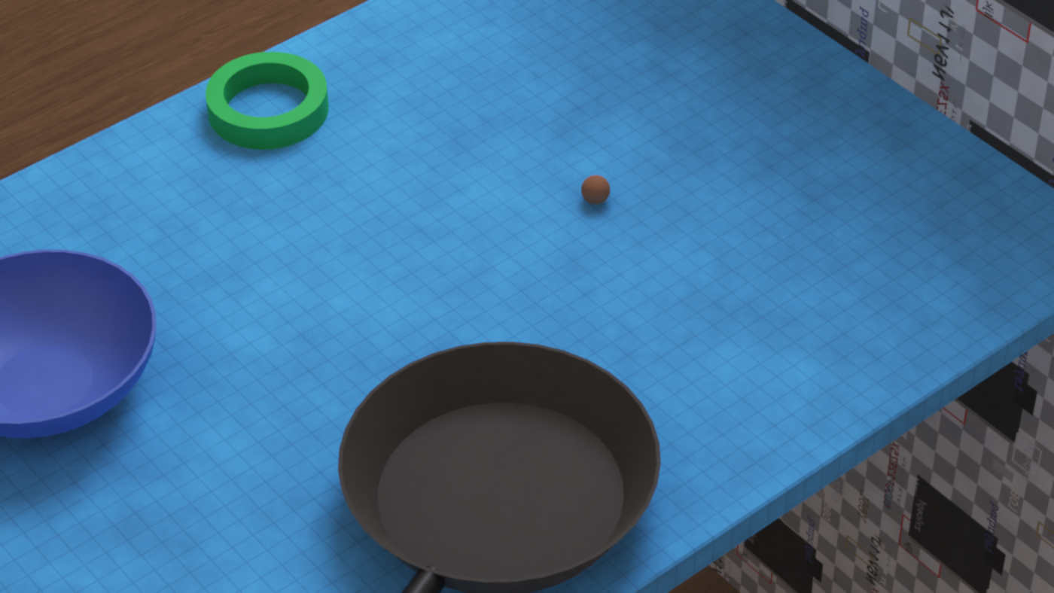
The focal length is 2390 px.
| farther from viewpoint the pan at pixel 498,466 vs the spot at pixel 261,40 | the spot at pixel 261,40 |
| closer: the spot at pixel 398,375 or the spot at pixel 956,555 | the spot at pixel 398,375 |
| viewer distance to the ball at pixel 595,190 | 2.0 m |
